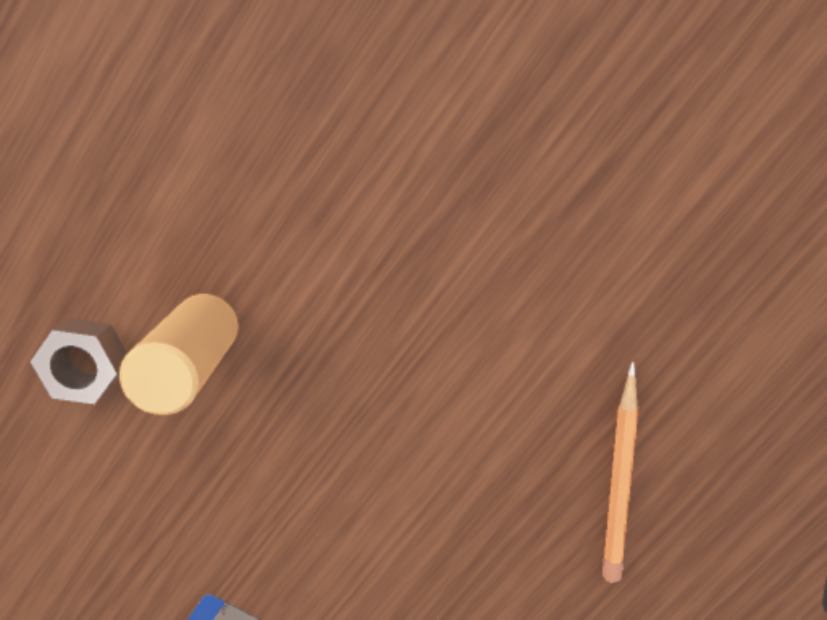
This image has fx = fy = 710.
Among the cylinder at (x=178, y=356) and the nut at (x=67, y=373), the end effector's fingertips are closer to the cylinder.
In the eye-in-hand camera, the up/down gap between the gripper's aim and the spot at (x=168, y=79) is sixty-one millimetres up.
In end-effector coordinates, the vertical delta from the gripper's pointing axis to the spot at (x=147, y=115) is fifty millimetres up.
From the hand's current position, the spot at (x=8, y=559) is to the left.
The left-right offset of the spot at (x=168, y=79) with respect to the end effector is seventy-five millimetres left.
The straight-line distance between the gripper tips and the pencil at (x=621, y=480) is one hundred ninety-eight millimetres.
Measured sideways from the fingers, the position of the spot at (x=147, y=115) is eighty-three millimetres left.
